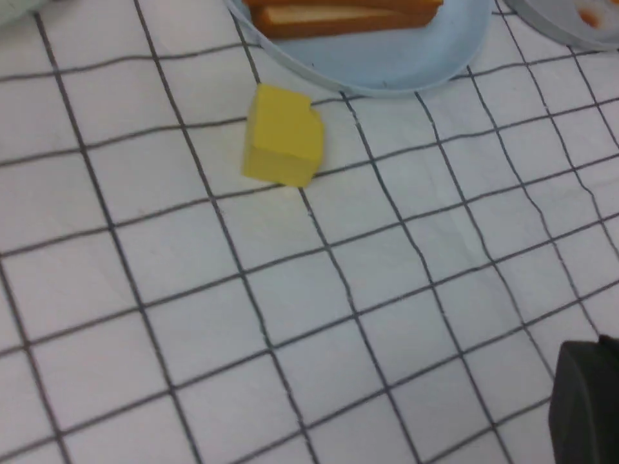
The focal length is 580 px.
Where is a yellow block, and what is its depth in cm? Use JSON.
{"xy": [284, 136], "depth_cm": 28.6}
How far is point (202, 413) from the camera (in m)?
0.267
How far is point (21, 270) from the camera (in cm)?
25.9
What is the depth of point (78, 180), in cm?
27.9
